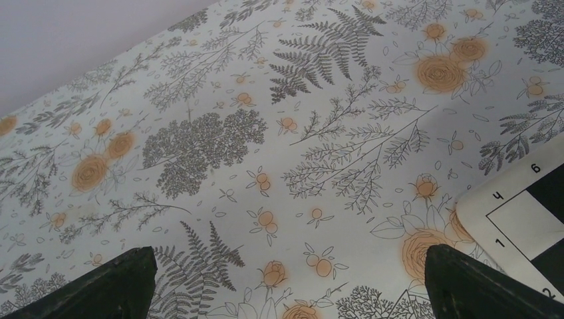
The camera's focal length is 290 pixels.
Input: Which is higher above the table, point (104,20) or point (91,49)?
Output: point (104,20)
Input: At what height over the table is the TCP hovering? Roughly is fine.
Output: approx. 13 centimeters
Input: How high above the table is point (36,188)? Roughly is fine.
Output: approx. 0 centimeters
